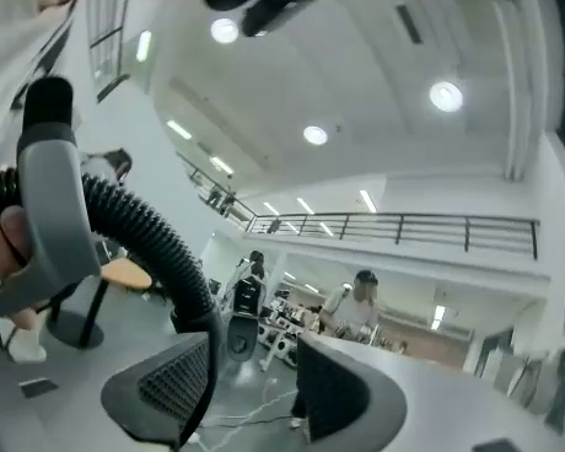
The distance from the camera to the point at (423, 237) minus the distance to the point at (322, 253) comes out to -1.14 meters.
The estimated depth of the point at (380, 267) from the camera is 3.30 meters.
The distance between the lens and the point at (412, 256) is 2.94 meters.
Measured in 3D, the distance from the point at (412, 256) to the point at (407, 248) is 0.17 meters.
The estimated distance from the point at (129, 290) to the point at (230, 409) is 3.12 meters.
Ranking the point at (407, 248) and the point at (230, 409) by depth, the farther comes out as the point at (407, 248).
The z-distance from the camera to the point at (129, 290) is 2.82 meters.
